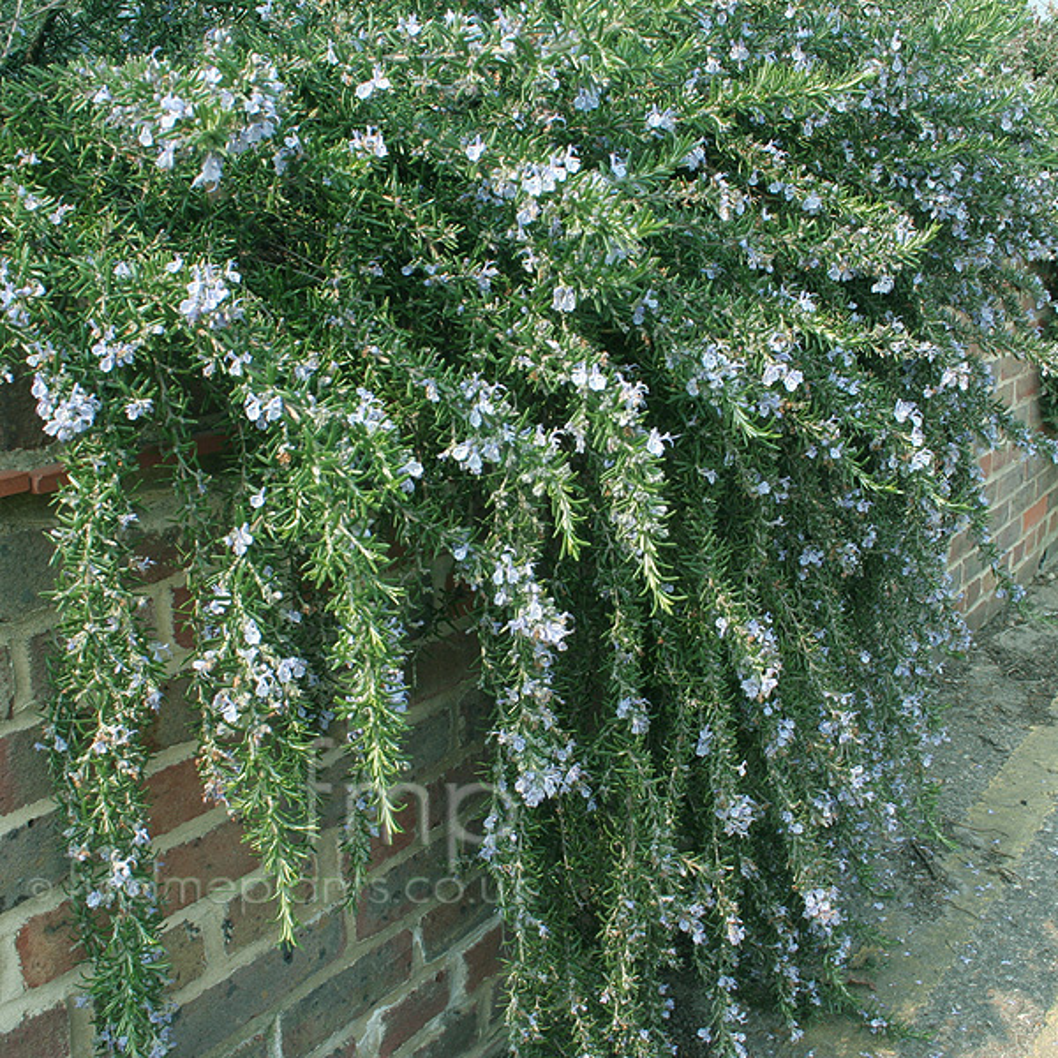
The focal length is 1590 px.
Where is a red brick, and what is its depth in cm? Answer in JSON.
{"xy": [346, 997], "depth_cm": 165.2}
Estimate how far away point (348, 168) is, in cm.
132.2
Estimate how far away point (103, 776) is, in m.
1.285
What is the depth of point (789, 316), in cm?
147.2
